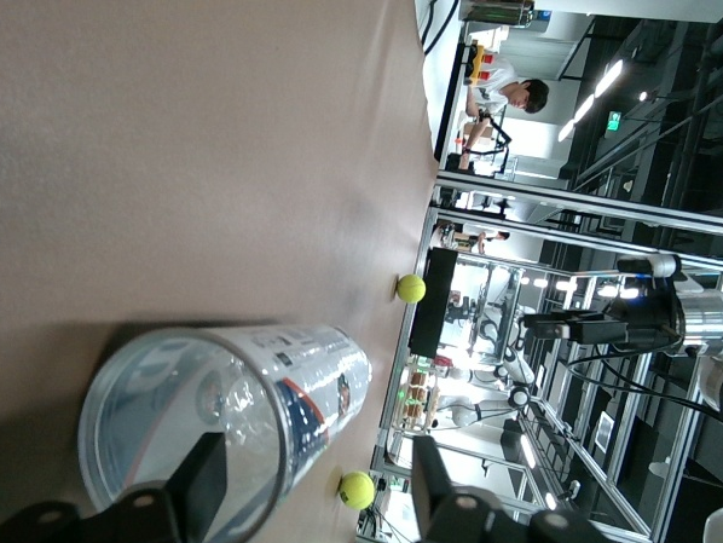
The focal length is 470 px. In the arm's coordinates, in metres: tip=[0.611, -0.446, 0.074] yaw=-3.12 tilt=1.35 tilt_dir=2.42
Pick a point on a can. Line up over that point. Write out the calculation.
Can: pixel (281, 390)
Going straight down, the gripper lands at: (143, 421)
Gap right in the picture ≈ 0.024 m
Gap up in the picture ≈ 0.007 m
Picture right, in the arm's axes = (cos(yaw), sin(yaw)) = (cos(-3.12), sin(-3.12)) = (-1.000, -0.022)
Picture up, in the arm's axes = (-sin(yaw), cos(yaw)) = (0.022, -1.000)
Move = gap right × picture right + gap up × picture up = 0.024 × (-1.000, -0.022) + 0.007 × (0.022, -1.000) = (-0.024, -0.008) m
Target = tip + move = (0.611, -0.446) + (-0.024, -0.008) = (0.587, -0.454) m
Distance to move = √((-0.024)² + (-0.008)²) = 0.025 m
Lined up before the move (within 0.02 m)? 0.025 ≥ 0.02, so no
